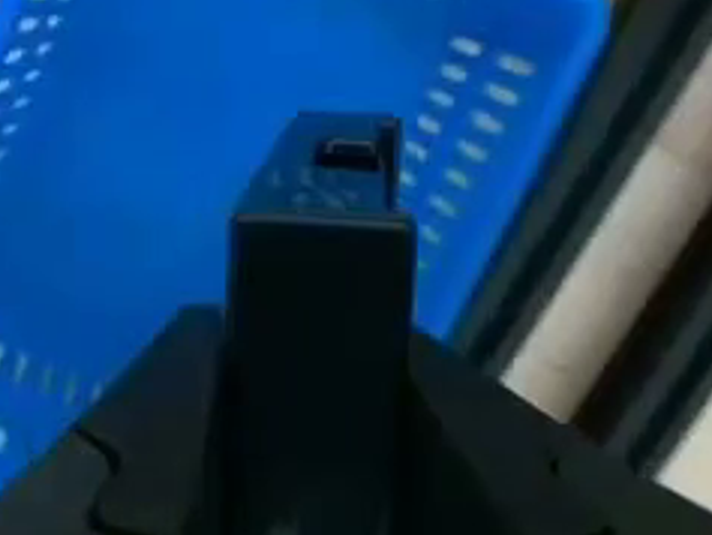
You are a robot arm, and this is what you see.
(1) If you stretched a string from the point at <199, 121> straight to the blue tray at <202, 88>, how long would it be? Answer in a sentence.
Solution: In the real scene, the point at <199, 121> and the blue tray at <202, 88> are separated by 0.9 centimetres, point to point.
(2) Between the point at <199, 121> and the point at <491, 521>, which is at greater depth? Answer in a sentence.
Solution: Between the point at <199, 121> and the point at <491, 521>, the more distant from the lens is the point at <199, 121>.
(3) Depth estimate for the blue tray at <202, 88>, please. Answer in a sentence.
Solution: The distance from the camera to the blue tray at <202, 88> is 24.6 centimetres.
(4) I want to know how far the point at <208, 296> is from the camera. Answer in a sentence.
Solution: Relative to the camera, the point at <208, 296> sits at a depth of 26.4 centimetres.
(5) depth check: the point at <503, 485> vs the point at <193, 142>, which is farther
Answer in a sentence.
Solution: As for the point at <503, 485> and the point at <193, 142>, the farther away is the point at <193, 142>.
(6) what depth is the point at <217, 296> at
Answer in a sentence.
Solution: Seen from the camera, the point at <217, 296> lies at a depth of 26.4 centimetres.
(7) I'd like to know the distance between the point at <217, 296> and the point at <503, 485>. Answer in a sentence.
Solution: The distance of the point at <217, 296> from the point at <503, 485> is about 20.0 centimetres.
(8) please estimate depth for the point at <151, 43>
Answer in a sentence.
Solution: The camera sees the point at <151, 43> at a depth of 23.9 centimetres.
